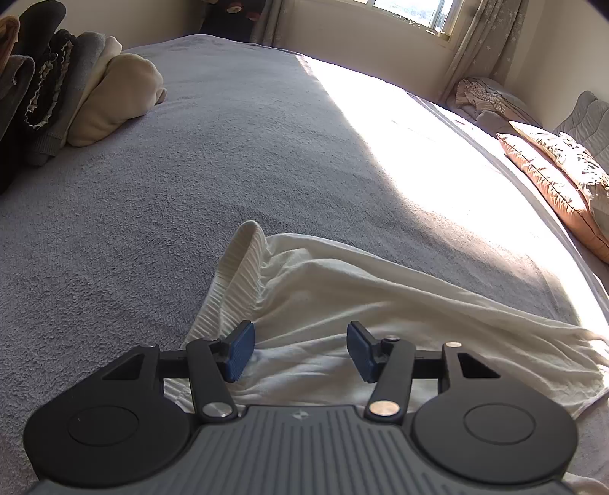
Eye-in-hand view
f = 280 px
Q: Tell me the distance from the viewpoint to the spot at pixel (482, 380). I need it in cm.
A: 6.3 cm
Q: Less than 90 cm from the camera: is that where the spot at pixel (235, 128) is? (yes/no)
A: yes
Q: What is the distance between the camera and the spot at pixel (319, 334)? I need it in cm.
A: 16.3 cm
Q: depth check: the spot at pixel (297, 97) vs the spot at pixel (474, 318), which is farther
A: the spot at pixel (297, 97)
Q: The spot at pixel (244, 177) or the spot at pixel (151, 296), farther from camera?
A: the spot at pixel (244, 177)
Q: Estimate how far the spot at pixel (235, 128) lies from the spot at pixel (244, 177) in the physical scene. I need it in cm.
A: 12.9 cm
